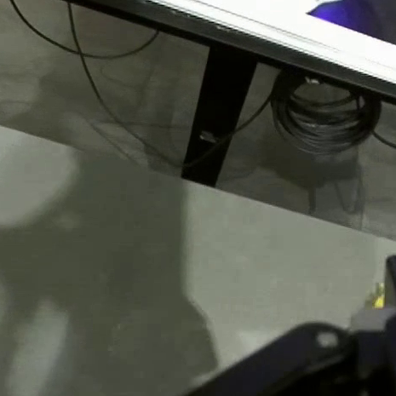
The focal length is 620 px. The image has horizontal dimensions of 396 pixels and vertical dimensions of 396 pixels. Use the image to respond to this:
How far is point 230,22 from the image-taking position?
614mm

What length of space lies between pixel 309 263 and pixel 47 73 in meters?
1.244

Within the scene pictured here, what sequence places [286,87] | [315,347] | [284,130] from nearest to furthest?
[315,347] < [286,87] < [284,130]

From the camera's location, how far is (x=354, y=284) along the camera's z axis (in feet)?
1.445

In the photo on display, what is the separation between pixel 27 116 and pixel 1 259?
1.141 meters

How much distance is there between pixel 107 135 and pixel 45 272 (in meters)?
1.119

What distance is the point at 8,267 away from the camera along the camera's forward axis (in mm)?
419

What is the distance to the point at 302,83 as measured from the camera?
76.4 centimetres

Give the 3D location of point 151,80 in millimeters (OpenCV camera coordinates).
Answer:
(-108, -287, 1600)

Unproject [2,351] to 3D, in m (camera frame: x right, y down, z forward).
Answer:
(-0.115, 0.092, 0.396)

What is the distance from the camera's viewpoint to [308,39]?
2.000 ft

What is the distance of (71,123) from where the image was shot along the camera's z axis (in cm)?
151.9

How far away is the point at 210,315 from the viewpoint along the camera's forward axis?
1.374ft

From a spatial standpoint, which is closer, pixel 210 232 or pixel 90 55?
pixel 210 232

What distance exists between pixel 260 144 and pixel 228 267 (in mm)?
1159

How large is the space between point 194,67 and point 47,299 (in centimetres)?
128.2

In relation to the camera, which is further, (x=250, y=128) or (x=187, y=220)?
(x=250, y=128)

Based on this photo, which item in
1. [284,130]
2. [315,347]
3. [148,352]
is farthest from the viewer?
[284,130]

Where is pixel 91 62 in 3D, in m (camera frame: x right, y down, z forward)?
(-0.247, -0.323, 1.597)

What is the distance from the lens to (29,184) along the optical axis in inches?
17.54

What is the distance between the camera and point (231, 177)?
4.977 feet

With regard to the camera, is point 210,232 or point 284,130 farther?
point 284,130

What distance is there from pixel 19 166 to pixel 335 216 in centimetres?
114.8
